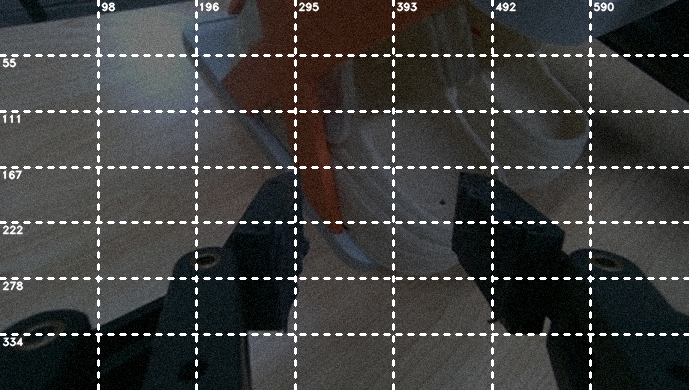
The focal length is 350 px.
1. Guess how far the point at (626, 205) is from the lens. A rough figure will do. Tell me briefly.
31 cm.
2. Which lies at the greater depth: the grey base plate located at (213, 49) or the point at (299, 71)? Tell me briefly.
Probably the grey base plate located at (213, 49).
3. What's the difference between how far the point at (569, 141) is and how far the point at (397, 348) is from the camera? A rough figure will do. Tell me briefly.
Roughly 3 cm.
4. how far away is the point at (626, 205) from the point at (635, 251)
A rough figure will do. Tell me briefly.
It's about 5 cm.
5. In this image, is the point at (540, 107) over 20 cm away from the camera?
Yes.
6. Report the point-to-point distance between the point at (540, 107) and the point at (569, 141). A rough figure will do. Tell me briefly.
Around 6 cm, point to point.
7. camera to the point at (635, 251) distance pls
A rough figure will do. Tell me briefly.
29 cm, roughly.
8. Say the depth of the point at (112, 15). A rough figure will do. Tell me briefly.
The depth is 29 cm.
